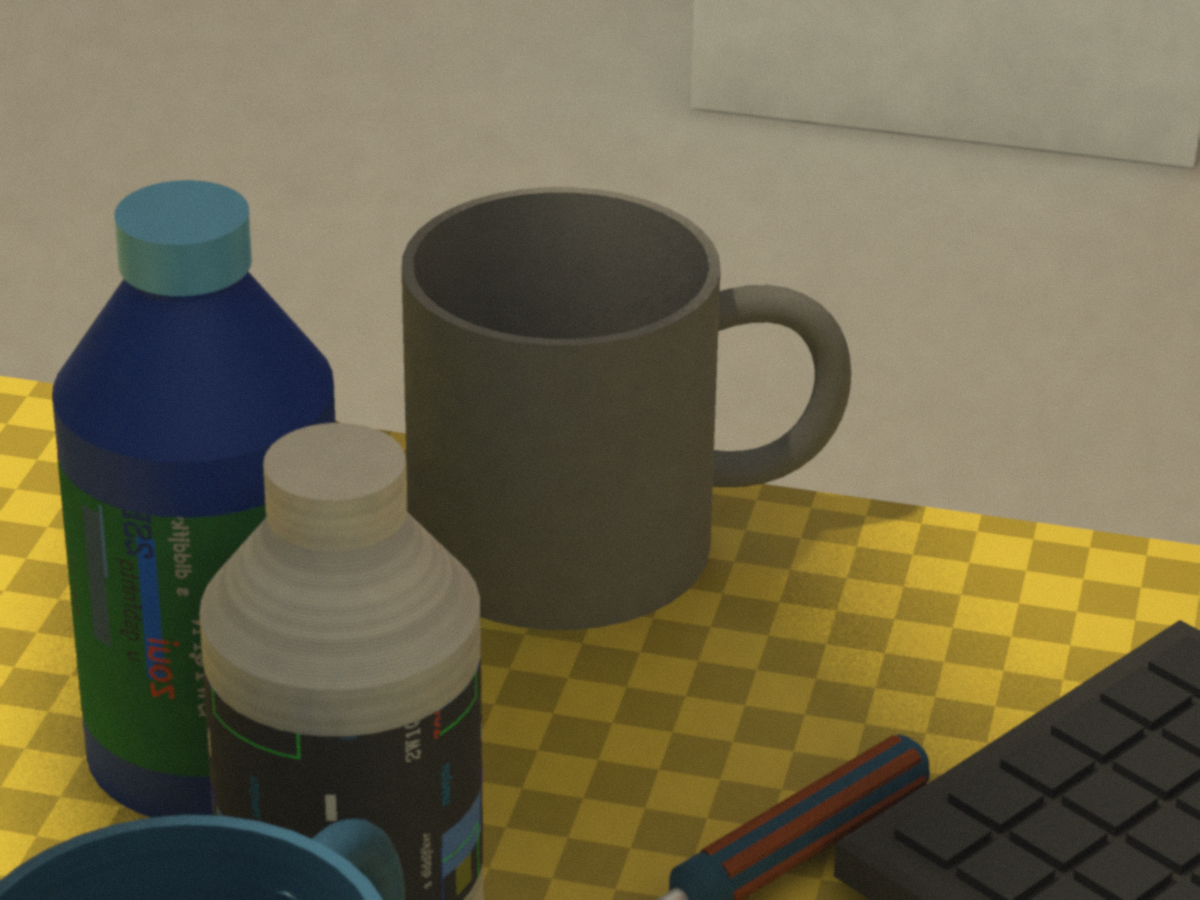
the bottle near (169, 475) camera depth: 722 mm
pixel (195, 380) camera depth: 720 mm
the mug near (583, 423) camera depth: 811 mm
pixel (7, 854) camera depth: 767 mm
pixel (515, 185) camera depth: 2327 mm
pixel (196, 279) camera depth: 715 mm
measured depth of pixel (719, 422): 2063 mm
